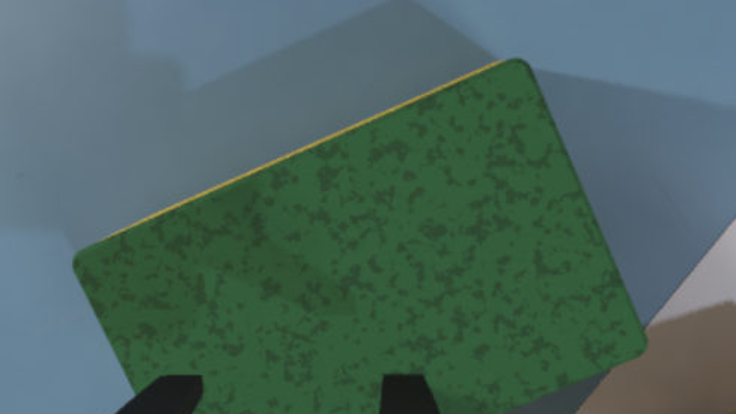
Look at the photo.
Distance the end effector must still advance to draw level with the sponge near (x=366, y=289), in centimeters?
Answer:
1.9 centimeters
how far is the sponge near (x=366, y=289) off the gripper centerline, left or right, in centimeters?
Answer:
1.1 centimeters to the right
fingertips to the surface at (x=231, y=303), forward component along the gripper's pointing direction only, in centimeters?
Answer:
1.9 centimeters
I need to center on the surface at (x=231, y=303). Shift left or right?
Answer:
left
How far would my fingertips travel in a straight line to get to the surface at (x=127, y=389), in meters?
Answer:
0.083 meters
